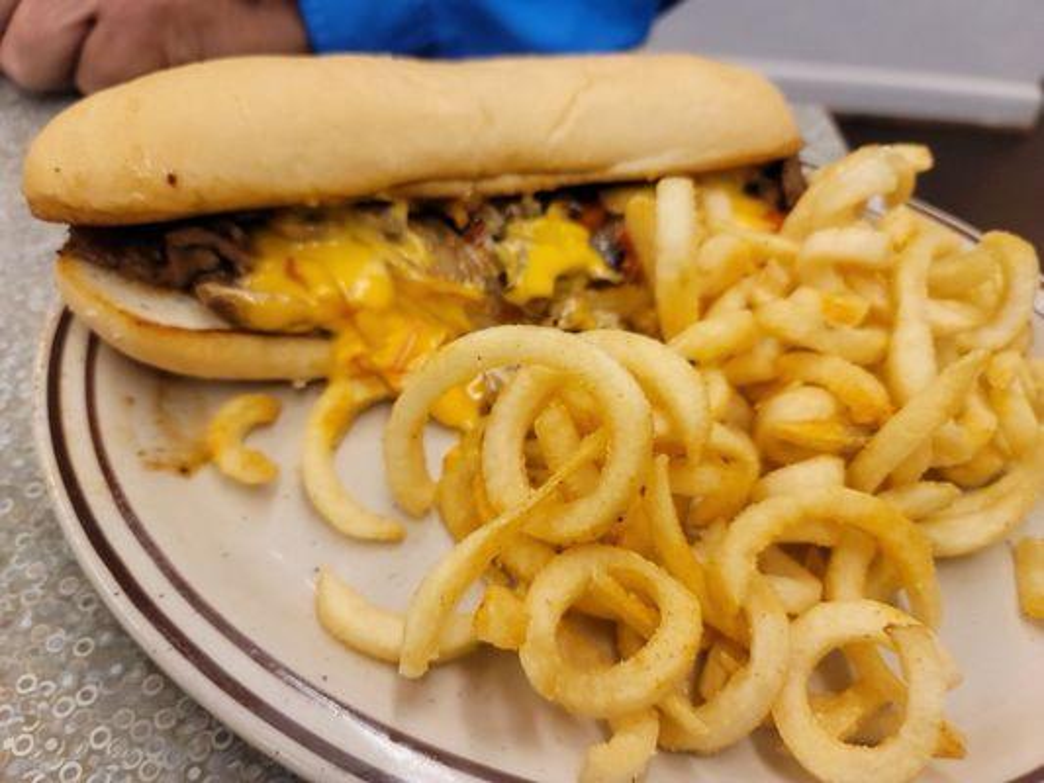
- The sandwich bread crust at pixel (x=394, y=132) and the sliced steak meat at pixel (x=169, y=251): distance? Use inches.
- 2.6 inches
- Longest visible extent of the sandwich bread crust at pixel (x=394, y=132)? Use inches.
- 7.8 inches
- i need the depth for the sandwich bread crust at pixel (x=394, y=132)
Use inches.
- 16.0 inches
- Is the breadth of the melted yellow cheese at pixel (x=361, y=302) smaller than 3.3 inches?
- yes
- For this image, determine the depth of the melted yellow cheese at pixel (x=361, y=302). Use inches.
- 15.8 inches
